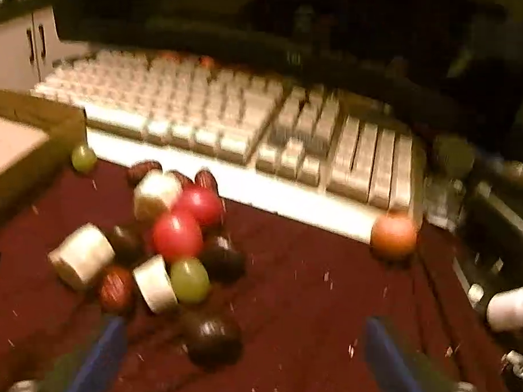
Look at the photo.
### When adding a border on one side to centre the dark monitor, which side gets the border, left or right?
Right

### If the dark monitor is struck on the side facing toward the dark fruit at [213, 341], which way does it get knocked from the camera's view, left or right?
Right

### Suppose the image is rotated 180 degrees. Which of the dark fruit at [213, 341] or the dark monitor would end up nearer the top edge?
The dark fruit

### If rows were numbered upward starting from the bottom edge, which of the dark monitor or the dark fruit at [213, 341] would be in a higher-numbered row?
The dark monitor

